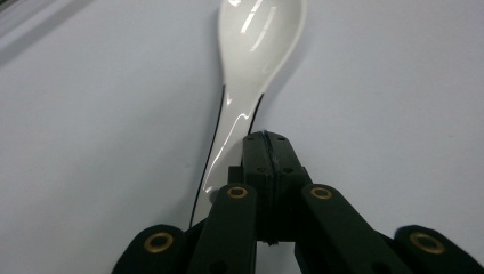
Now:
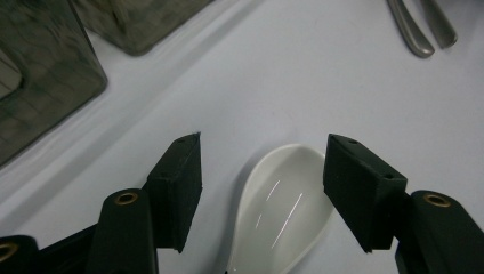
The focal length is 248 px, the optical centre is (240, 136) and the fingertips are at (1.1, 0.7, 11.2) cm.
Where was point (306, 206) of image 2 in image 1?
[283, 17]
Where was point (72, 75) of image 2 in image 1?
out of view
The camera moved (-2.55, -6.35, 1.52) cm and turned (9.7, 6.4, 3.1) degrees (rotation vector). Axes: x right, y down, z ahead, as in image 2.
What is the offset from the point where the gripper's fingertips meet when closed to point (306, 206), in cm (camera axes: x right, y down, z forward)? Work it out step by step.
In image 1: (283, 17)
Lens distortion: small
With the camera's turn undone = (283, 17) rotated by (-9.7, -6.4, -3.1) degrees = (248, 65)
Disparity in y = 65 - 206 = -141 px
Pixels from centre = 65 - 136 = -71 px
Depth = (focal length · move down - pixels from centre · move ahead) / disparity = (248 · (-6.35) - (-71) · 1.52) / (-141) = (-1574.8 - (-107.92)) / (-141) = -1466.88 / (-141) = 10.4 cm
Right of the camera = (x - centre x) · depth / focal length = (306 - 240) · 10.4 / 248 = 2.8 cm
Down from the camera = (y - centre y) · depth / focal length = (206 - 136) · 10.4 / 248 = 2.9 cm
From the fingertips = (right, down, depth) - fingertips = (2.8, 2.9, 10.4) - (1.1, 0.7, 11.2) = (1.7, 2.2, -0.8) cm
Is that point where the fingertips would close? no
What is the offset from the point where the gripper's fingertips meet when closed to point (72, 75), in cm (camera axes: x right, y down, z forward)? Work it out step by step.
In image 1: out of view, so can't triangulate
Depth by eye ≈ 12.6 cm
Right of the camera ≈ -8.7 cm
Down from the camera ≈ -3.1 cm
From the fingertips = (right, down, depth) - fingertips = (-8.7, -3.1, 12.6) - (1.1, 0.7, 11.2) = (-9.8, -3.8, 1.4) cm
Is that point where the fingertips would close? no
